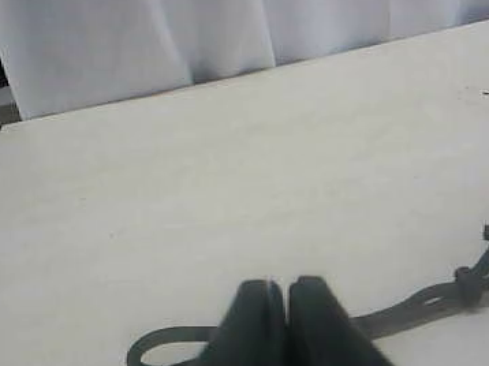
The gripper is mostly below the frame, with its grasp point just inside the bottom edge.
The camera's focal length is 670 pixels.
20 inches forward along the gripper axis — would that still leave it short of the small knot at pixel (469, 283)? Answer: No
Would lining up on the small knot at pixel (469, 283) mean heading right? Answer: Yes
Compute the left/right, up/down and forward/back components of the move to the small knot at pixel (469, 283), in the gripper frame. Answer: 4.1 inches to the right, 4.5 inches down and 9.0 inches forward
